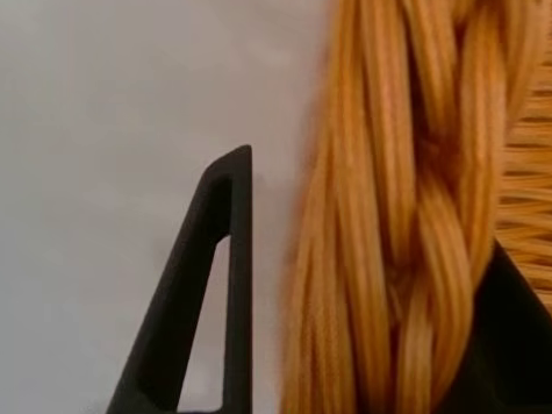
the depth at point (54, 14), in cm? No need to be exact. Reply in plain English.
The estimated depth of point (54, 14) from the camera is 13 centimetres.
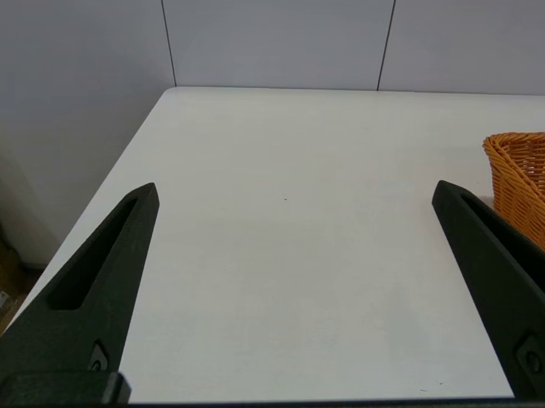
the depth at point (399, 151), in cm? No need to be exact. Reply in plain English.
The estimated depth of point (399, 151) from the camera is 54 centimetres.
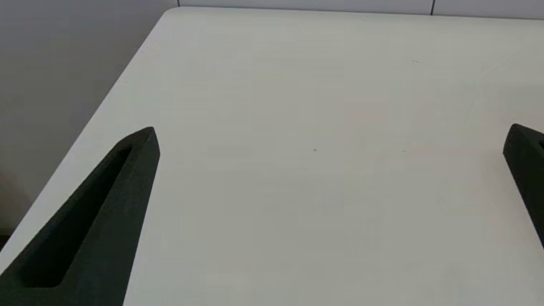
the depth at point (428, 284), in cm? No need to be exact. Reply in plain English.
The estimated depth of point (428, 284) from the camera is 33 centimetres.
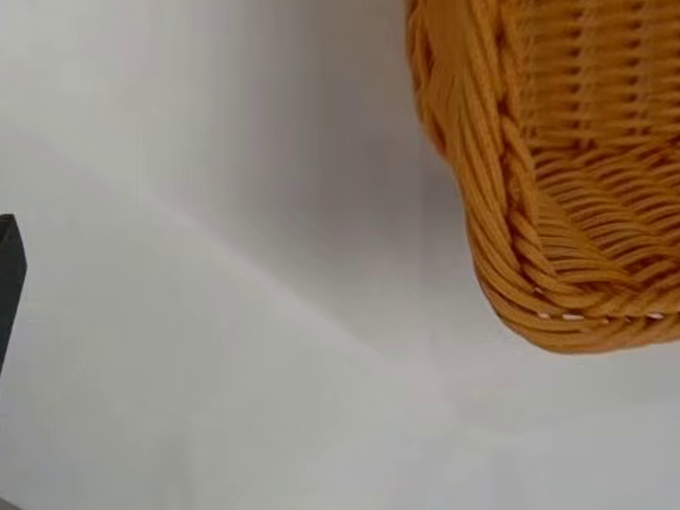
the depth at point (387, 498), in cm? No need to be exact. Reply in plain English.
The estimated depth of point (387, 498) from the camera is 30 centimetres.
